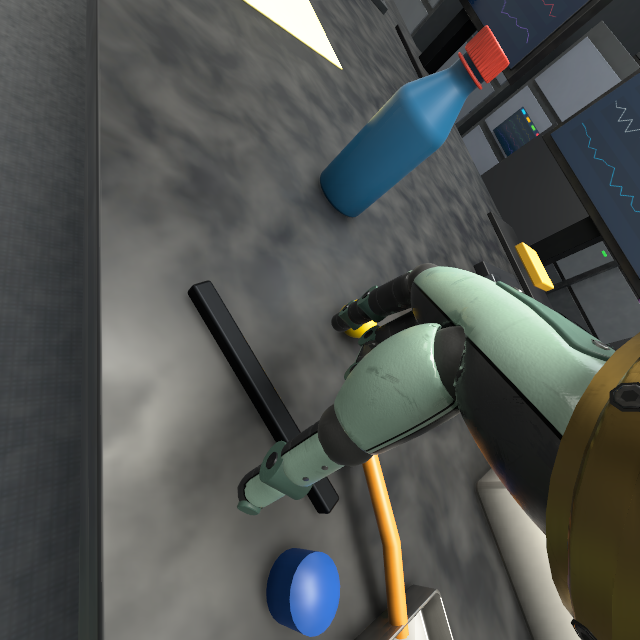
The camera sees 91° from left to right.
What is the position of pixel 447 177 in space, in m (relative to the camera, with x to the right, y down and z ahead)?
(0.268, -0.299, 0.664)

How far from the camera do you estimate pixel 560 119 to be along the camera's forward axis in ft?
4.531

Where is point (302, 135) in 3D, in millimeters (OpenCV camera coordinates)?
(-18, -190, 325)

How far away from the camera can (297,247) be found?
24.8cm

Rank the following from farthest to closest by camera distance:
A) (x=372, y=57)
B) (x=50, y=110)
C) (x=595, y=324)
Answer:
(x=595, y=324)
(x=50, y=110)
(x=372, y=57)

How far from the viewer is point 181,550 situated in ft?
0.413

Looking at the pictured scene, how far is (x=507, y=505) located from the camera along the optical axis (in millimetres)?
257

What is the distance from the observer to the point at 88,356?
5.98 inches

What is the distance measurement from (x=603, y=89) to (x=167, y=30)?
1.780m

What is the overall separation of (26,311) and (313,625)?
35.32 inches

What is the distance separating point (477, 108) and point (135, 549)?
2256 millimetres

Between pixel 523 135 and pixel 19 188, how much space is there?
1.917 m

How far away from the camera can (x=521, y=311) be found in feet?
0.228

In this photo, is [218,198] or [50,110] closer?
[218,198]

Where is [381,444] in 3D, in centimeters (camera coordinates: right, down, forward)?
(1.6, 3.3, 8.3)

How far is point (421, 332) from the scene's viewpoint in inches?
3.10

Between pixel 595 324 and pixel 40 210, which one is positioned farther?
pixel 595 324

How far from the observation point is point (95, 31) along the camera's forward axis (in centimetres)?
20.5

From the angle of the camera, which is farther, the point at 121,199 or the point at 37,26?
the point at 37,26

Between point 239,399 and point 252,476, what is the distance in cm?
6.0

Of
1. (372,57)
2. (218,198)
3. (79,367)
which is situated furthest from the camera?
(79,367)

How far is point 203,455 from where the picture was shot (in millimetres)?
145

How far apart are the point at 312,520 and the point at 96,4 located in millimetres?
352
